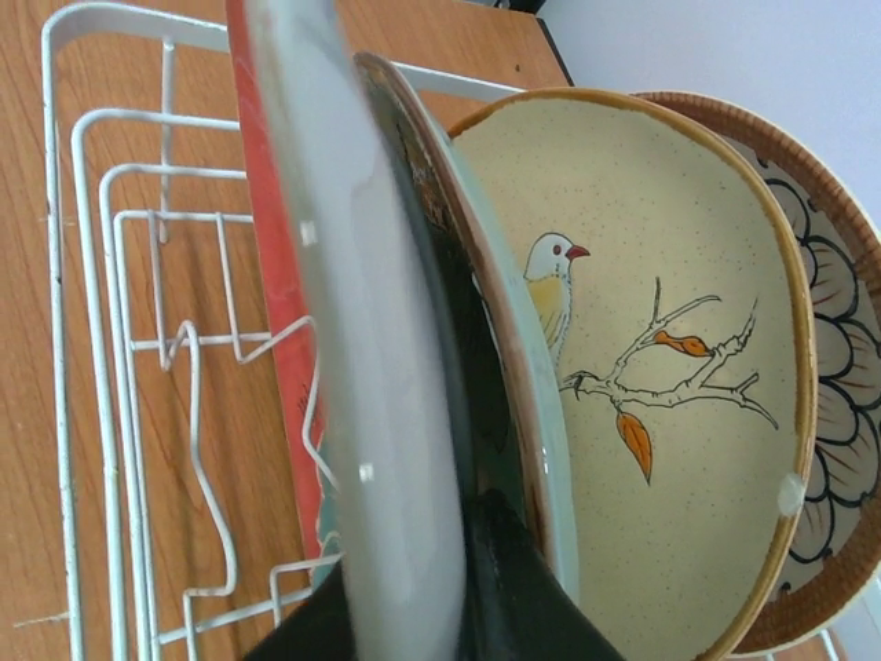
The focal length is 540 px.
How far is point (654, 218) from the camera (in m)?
0.155
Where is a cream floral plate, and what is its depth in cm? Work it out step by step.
Location: (680, 327)
Edges: (598, 93), (745, 631)
Size in the image = sqrt((745 - 598)**2 + (631 - 93)**2) = 558 px
Physical size ~ 14.4 cm
Distance from the camera = focal length * physical size / size in the image = 540 * 14.4 / 558 = 13.9 cm
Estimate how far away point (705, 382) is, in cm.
14.6
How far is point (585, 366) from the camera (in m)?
0.180
